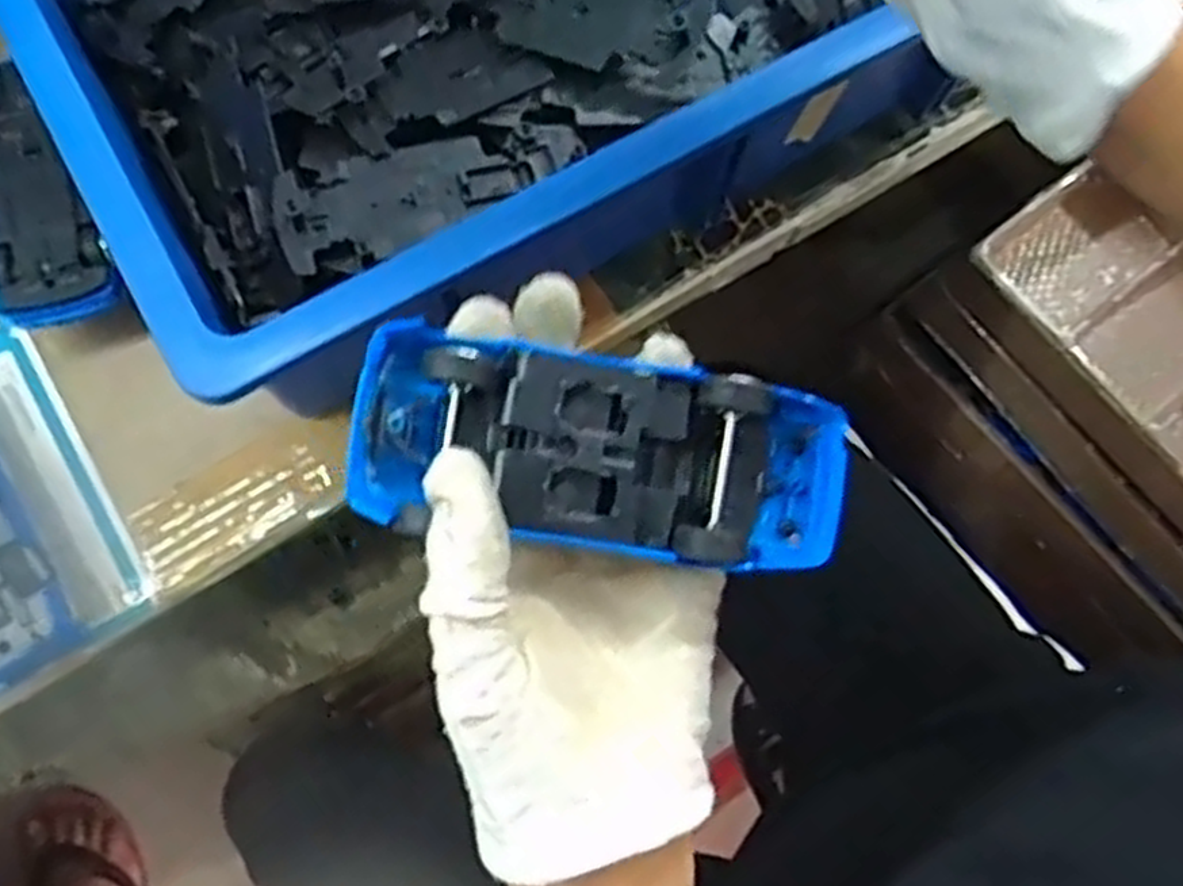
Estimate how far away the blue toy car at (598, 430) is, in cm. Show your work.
Endpoints: (352, 416), (844, 502)
True size ≈ 13.5 cm
Apparent size = sqrt((844 - 352)^2 + (502 - 416)^2) = 499 px
Focal length ≈ 1020 px
Depth = focal length * true size / apparent size = 1020 * 13.5 / 499 = 27.6 cm
